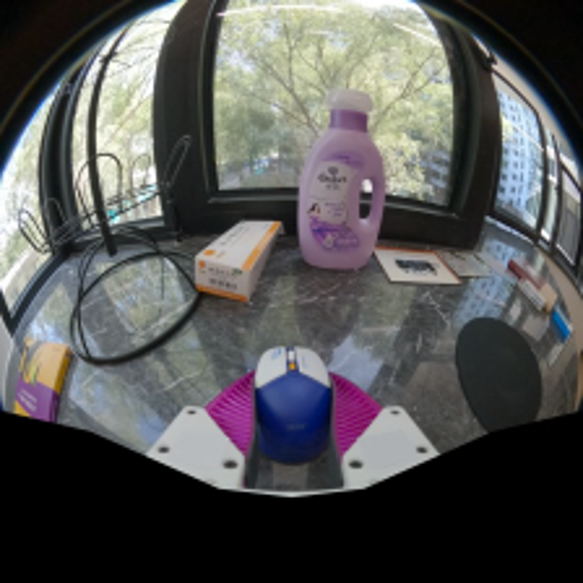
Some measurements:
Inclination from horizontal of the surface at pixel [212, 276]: 84°
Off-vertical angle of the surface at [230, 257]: 87°
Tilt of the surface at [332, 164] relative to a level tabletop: 83°
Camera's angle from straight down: 52°
